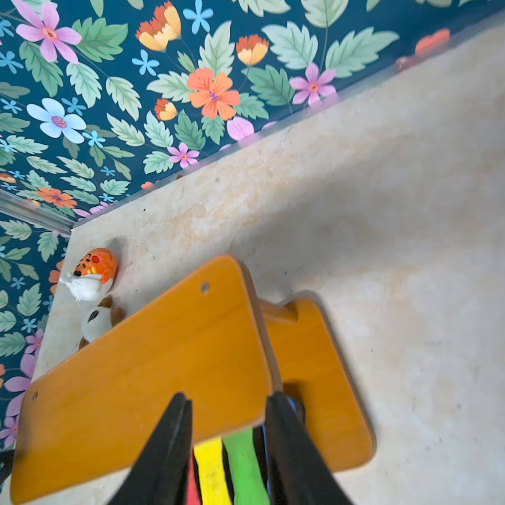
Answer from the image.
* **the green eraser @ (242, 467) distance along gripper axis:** 3 inches
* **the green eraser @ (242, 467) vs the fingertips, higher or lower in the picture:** Lower
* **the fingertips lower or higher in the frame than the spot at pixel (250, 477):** Higher
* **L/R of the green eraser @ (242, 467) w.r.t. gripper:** Right
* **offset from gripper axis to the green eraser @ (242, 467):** Right: 1 inch and down: 8 inches
